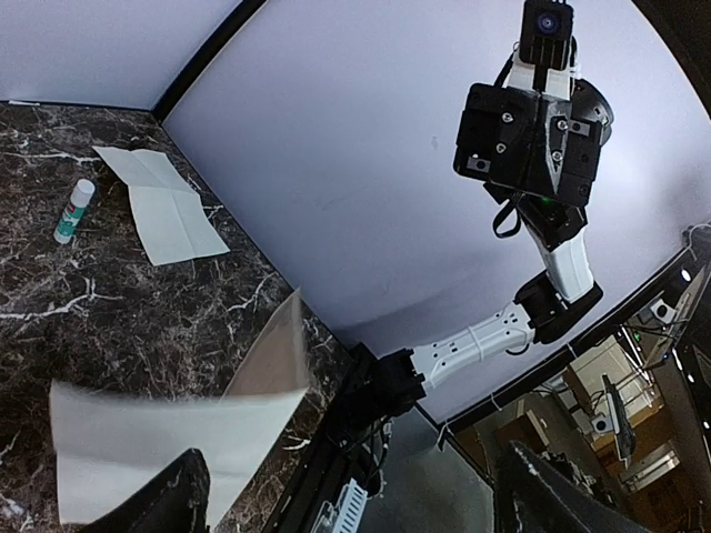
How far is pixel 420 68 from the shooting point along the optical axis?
2.144 feet

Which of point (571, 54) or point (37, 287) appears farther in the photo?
point (37, 287)

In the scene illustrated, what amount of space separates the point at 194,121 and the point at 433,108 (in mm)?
539

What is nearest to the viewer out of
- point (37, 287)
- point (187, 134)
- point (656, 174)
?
point (37, 287)

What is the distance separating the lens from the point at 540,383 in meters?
0.721

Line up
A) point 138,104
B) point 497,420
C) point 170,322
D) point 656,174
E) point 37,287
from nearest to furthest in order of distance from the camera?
point 37,287 < point 170,322 < point 656,174 < point 138,104 < point 497,420

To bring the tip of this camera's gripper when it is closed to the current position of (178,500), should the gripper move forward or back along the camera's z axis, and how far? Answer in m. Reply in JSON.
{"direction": "back", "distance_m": 0.019}

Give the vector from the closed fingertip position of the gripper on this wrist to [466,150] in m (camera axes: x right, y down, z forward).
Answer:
(0.084, -0.139, 0.165)

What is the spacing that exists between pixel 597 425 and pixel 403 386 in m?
0.553

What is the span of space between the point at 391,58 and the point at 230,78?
360 mm

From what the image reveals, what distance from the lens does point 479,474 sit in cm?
82.2

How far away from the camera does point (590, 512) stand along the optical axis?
53mm

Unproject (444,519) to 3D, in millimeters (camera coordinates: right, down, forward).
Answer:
(188, 479, 602)

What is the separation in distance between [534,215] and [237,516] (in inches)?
17.54

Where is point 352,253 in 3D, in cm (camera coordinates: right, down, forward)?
(1.3, -2.9, 77.7)

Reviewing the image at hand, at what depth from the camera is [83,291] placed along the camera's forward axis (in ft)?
1.216

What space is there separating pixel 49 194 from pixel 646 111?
3.347 ft

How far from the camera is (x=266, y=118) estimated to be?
29.81 inches

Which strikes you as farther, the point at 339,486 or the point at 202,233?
the point at 202,233

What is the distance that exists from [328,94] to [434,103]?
213 mm

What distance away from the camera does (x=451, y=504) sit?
65.0 centimetres

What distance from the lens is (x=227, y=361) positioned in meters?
0.493

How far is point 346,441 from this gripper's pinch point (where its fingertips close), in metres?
0.509

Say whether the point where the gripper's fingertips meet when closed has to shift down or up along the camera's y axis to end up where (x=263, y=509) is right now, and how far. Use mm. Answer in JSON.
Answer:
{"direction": "down", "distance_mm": 224}

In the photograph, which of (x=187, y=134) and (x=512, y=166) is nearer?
(x=512, y=166)

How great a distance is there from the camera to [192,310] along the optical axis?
50.2 centimetres

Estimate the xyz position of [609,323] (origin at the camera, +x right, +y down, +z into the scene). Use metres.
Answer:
(0.545, 0.115, 0.655)
